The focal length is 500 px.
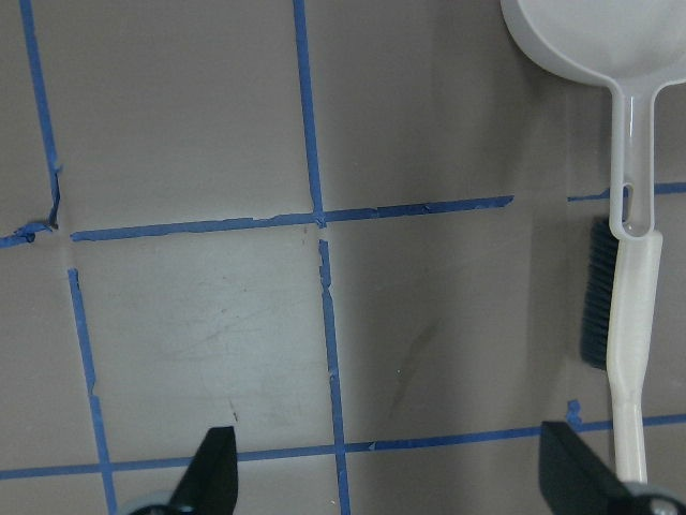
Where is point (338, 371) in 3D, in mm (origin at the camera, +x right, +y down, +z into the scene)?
(-8, 112, 497)

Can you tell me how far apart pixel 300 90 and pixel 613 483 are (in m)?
0.412

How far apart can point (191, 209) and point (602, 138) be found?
1.292 feet

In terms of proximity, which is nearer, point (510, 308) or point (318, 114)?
point (318, 114)

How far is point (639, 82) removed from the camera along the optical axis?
0.416 meters

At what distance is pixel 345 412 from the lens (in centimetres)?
50.4

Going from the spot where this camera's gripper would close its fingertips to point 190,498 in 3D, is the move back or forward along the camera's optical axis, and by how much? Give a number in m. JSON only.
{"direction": "back", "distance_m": 0.050}

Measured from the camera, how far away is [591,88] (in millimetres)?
461

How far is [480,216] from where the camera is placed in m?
0.476

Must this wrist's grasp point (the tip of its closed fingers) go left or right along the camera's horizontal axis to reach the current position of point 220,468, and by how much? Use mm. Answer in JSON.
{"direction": "left", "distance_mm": 45}

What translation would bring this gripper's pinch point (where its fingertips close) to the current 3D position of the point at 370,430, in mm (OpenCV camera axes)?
(12, 117, 347)

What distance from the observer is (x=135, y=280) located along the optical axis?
1.571 feet

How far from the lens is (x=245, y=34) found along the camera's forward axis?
446 millimetres

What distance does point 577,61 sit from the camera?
1.494ft

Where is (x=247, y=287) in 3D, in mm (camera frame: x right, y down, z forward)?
(-96, 27, 482)

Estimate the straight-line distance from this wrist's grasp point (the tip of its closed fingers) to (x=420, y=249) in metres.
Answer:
0.332

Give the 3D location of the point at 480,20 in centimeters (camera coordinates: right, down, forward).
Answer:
(12.2, -21.6, 45.0)

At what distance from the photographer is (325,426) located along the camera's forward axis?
0.506 meters

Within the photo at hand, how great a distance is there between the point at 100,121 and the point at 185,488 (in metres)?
0.430

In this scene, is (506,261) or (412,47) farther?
(506,261)

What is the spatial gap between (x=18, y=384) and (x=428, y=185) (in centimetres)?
44.8

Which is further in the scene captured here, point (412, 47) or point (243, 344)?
point (243, 344)

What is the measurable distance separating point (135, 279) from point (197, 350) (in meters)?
0.091

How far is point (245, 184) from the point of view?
0.467m

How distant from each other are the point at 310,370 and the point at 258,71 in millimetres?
289
